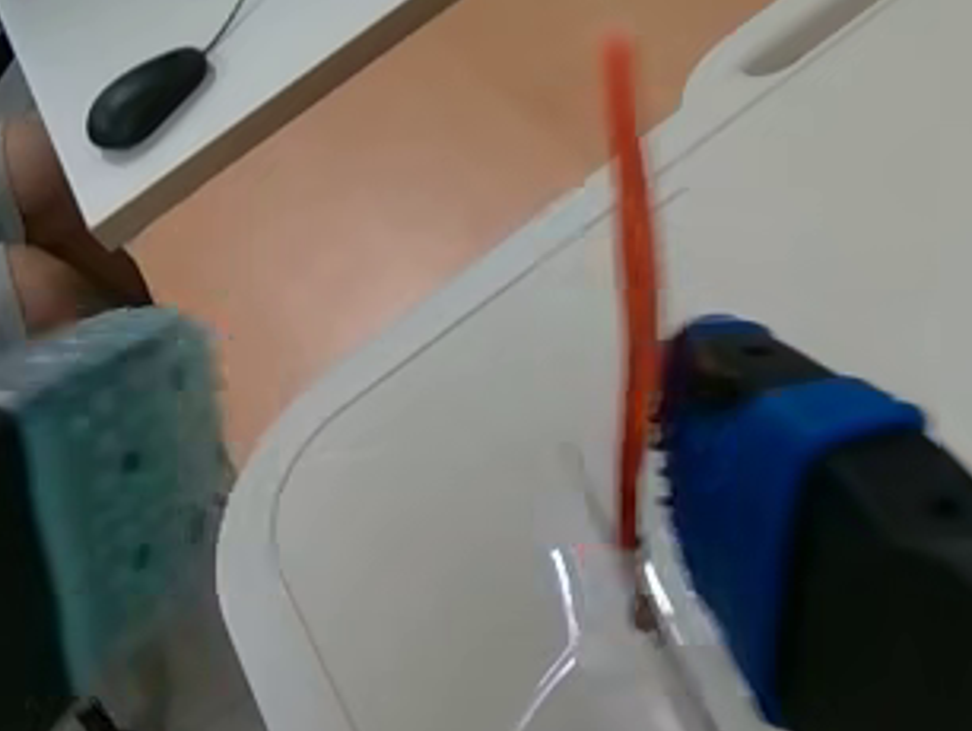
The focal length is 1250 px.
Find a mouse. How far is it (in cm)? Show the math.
Position in the image: (147, 93)
Endpoints: (91, 139), (203, 55)
Apparent size = sqrt((203 - 91)^2 + (139 - 55)^2) = 140 px
Physical size ≈ 10.3 cm
Depth = focal length * physical size / apparent size = 1250 * 10.3 / 140 = 92.0 cm
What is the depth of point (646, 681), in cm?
29.2
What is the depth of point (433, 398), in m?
0.367
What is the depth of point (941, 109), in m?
0.362
